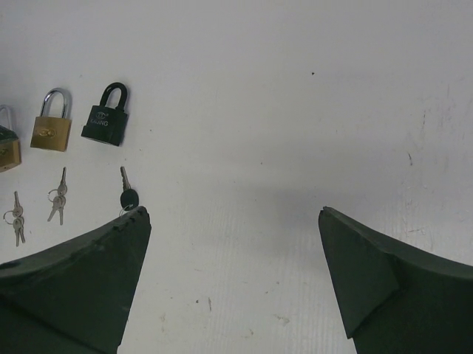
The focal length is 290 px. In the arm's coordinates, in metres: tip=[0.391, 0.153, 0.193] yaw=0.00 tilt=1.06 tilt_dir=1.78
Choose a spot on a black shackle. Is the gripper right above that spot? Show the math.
Black shackle: pixel (123, 96)
Spot straight below the gripper: (292, 216)
Offset right in the image: about -0.226 m
Offset up in the image: about 0.166 m
Image right, in the arm's axes = (cos(yaw), sin(yaw)) = (cos(0.00), sin(0.00)) = (1.000, 0.000)
Image up, in the arm's axes = (-sin(yaw), cos(yaw)) = (0.000, 1.000)
Move = offset right * image right + offset up * image up = -0.226 * (1.000, 0.000) + 0.166 * (0.000, 1.000) = (-0.226, 0.166) m
Target = tip + move = (0.391, 0.153) + (-0.226, 0.166) = (0.165, 0.319) m
Distance to move = sqrt((-0.226)^2 + 0.166^2) = 0.280 m
Lined up (within 0.02 m)? 0.280 >= 0.02, so no
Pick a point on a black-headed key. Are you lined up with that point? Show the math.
Black-headed key: pixel (128, 194)
Spot straight below the gripper: (292, 216)
Offset right in the image: about -0.215 m
Offset up in the image: about 0.029 m
Image right, in the arm's axes = (cos(yaw), sin(yaw)) = (cos(0.00), sin(0.00)) = (1.000, 0.000)
Image up, in the arm's axes = (-sin(yaw), cos(yaw)) = (0.000, 1.000)
Move = offset right * image right + offset up * image up = -0.215 * (1.000, 0.000) + 0.029 * (0.000, 1.000) = (-0.215, 0.029) m
Target = tip + move = (0.391, 0.153) + (-0.215, 0.029) = (0.176, 0.182) m
Distance to move = sqrt((-0.215)^2 + 0.029^2) = 0.217 m
Lined up (within 0.02 m)? 0.217 >= 0.02, so no
